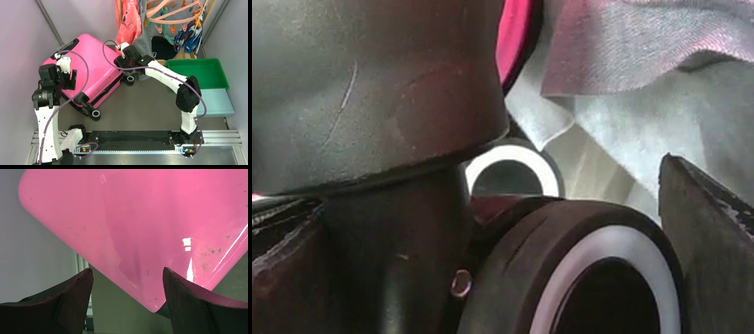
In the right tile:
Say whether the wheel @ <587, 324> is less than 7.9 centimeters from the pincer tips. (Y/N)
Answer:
Y
